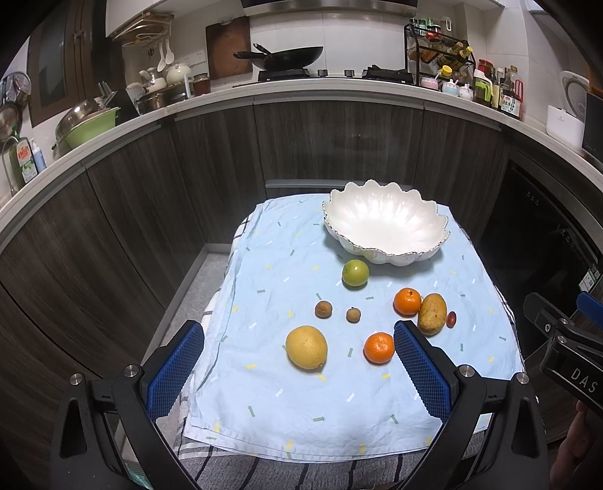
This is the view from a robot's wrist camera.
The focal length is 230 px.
Does reaching the wok with the camera take a longer move than reaching the green apple?
yes
If the only one of the wok and the green apple left unmoved is the one nearest the lens, is the green apple left unmoved?
yes
